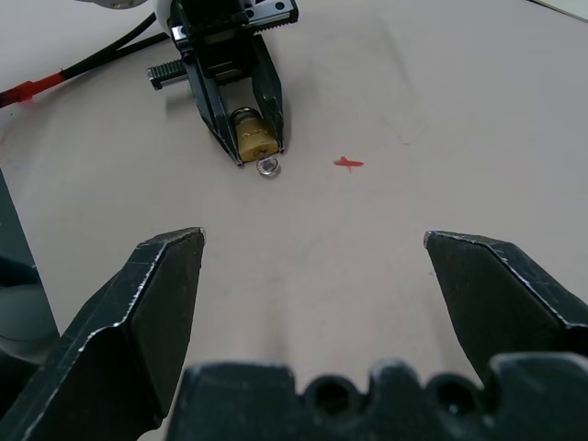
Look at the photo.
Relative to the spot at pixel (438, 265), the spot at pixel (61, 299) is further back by 8.2 centimeters.
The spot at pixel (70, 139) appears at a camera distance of 24.8 centimeters.
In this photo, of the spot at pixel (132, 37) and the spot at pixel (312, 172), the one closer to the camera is the spot at pixel (312, 172).
